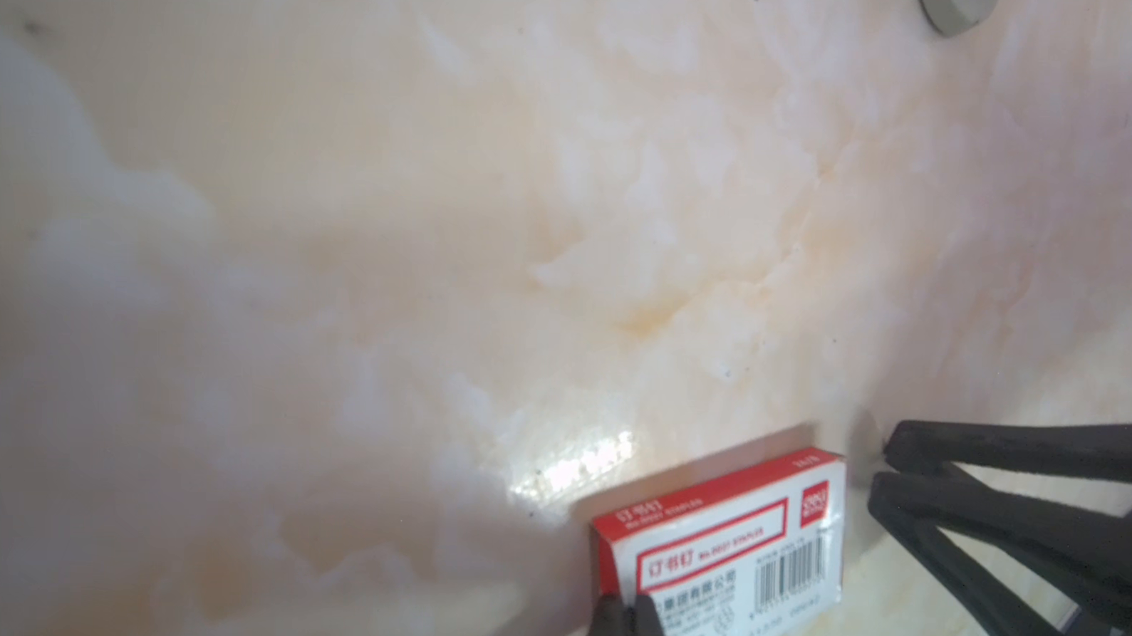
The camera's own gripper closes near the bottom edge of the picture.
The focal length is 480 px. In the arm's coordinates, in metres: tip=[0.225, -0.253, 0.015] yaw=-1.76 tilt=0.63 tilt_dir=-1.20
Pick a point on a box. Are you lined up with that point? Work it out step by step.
Box: pixel (732, 550)
Spot straight below the gripper: (597, 601)
Error right in the image ≈ 0.027 m
Error up in the image ≈ 0.008 m
Image right, in the arm's axes = (cos(yaw), sin(yaw)) = (cos(-1.76), sin(-1.76)) = (-0.188, -0.982)
Image up, in the arm's axes = (-sin(yaw), cos(yaw)) = (0.982, -0.188)
Move = error right × image right + error up × image up = 0.027 × (-0.188, -0.982) + 0.008 × (0.982, -0.188) = (0.003, -0.028) m
Goal = tip + move = (0.225, -0.253) + (0.003, -0.028) = (0.228, -0.281) m
Distance to move = √(0.003² + (-0.028)²) = 0.028 m
Lined up (within 0.02 m)? 0.028 ≥ 0.02, so no
